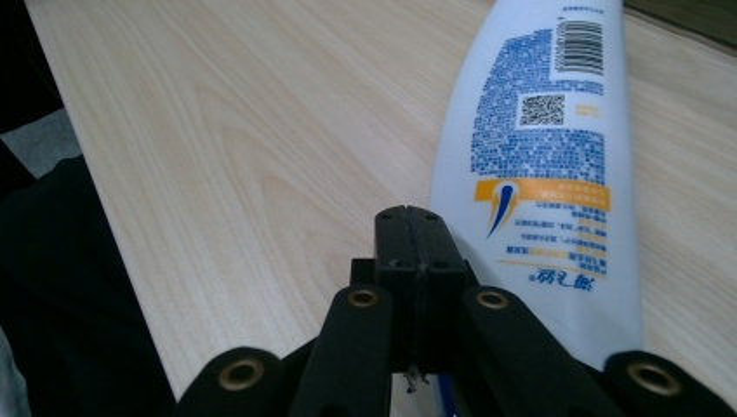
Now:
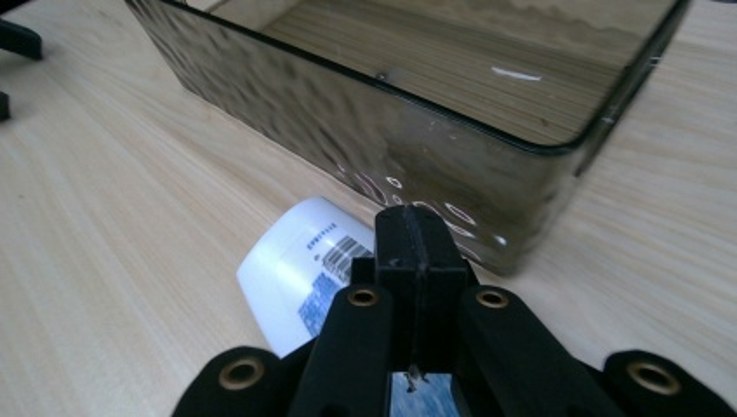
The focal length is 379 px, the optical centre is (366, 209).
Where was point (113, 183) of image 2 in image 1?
out of view
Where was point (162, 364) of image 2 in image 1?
[406, 116]
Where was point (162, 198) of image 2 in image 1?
[378, 0]
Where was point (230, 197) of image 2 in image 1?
[450, 0]
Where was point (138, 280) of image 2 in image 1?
[367, 58]
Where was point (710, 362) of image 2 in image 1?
out of view
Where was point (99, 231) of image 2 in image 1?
[321, 22]
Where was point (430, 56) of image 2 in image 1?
out of view
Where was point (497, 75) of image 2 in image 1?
out of view
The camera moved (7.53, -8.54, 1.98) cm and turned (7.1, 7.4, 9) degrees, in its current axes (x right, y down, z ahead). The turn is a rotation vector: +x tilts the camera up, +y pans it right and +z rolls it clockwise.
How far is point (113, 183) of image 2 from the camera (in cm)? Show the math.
Same point in image 1: out of view, so can't triangulate
Depth by eye: about 22.3 cm
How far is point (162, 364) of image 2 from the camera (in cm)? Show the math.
Same point in image 1: (406, 116)
Lens distortion: small
Corrected for the turn = (406, 116) rotated by (-7.1, -7.4, -9) degrees = (346, 163)
Shift in y = 163 - 364 = -201 px
Pixels from centre = 163 - 209 = -46 px
Depth = (focal length * move down - pixels from centre * move ahead) / shift = (379 * (-8.54) - (-46) * 1.98) / (-201) = (-3236.66 - (-91.08)) / (-201) = -3145.58 / (-201) = 15.6 cm
